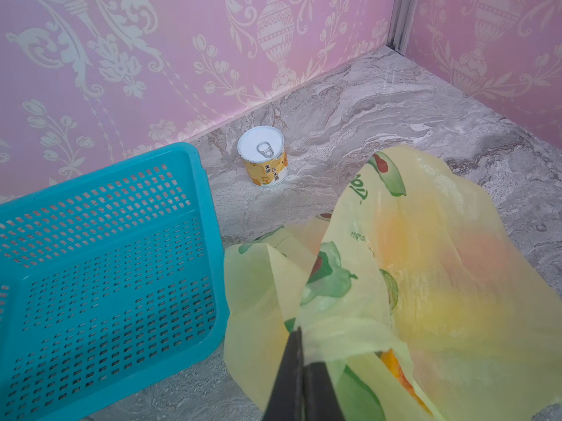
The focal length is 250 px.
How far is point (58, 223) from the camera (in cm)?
34.3
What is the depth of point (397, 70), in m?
0.560
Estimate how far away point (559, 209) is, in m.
0.356
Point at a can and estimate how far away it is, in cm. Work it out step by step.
Location: (261, 143)
Edges: (242, 159), (285, 152)
Apparent size = √((285 - 242)² + (159 - 152)²) = 44 px
True size ≈ 6.6 cm
Depth = focal length × true size / apparent size = 250 × 6.6 / 44 = 37.5 cm
